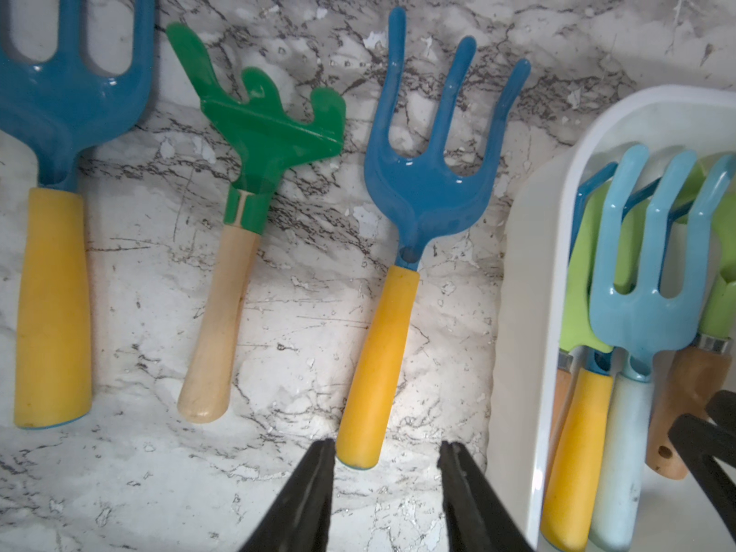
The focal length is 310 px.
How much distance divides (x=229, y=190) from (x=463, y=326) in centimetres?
14.6

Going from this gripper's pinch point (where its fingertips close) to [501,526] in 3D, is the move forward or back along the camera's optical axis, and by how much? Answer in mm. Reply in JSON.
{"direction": "back", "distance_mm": 34}

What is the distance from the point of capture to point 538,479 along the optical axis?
0.396ft

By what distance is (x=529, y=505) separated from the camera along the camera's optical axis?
123 millimetres

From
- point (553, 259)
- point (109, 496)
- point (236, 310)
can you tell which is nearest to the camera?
point (553, 259)

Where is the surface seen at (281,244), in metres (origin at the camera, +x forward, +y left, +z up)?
(0.172, 0.047, 0.016)

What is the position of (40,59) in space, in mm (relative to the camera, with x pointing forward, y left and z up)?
(156, 154, 95)

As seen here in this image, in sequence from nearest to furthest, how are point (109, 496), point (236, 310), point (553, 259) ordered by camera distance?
point (553, 259) < point (236, 310) < point (109, 496)

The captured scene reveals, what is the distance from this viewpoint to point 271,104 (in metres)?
0.15

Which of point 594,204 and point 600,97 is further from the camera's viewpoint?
point 600,97

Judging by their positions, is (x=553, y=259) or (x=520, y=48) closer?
(x=553, y=259)

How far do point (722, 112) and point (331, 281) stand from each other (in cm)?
18.9

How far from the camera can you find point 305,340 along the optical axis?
0.18 metres

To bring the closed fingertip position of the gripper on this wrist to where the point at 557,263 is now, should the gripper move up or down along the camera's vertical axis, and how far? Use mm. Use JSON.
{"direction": "up", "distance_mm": 56}

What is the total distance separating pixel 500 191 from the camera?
181 mm

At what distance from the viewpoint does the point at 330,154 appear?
166 mm

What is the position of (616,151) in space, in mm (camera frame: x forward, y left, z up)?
(155, -130, 61)

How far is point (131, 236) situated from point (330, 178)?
0.10 meters

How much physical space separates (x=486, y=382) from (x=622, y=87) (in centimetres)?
19.0

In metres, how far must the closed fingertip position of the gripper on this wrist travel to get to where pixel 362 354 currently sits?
0.07

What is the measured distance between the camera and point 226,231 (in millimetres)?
152

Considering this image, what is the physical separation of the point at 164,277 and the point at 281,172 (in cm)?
8.0

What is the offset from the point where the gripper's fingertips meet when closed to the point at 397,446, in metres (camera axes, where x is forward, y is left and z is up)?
(0.093, -0.013, -0.046)

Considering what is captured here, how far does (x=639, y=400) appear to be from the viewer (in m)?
0.16

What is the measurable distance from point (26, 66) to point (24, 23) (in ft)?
0.07

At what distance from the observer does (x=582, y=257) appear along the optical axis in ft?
0.54

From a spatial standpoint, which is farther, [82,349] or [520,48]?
[520,48]
